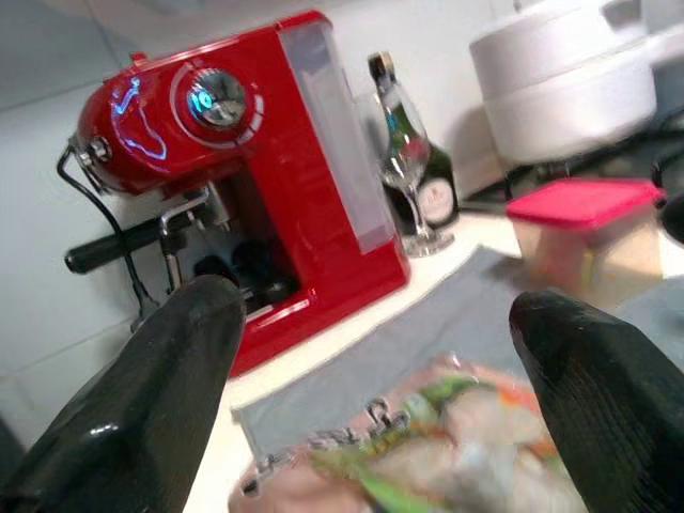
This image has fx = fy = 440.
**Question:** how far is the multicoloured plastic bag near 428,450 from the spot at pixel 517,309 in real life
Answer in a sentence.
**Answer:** The spot at pixel 517,309 and the multicoloured plastic bag near 428,450 are 10 cm apart.

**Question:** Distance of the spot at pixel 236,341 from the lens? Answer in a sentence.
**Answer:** The distance from the camera to the spot at pixel 236,341 is 10 cm.

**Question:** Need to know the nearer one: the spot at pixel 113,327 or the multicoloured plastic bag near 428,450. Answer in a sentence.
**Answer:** Of the spot at pixel 113,327 and the multicoloured plastic bag near 428,450, the lower depth value goes to the multicoloured plastic bag near 428,450.

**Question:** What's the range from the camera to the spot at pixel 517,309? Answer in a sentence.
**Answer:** The spot at pixel 517,309 appears at a camera distance of 10 cm.

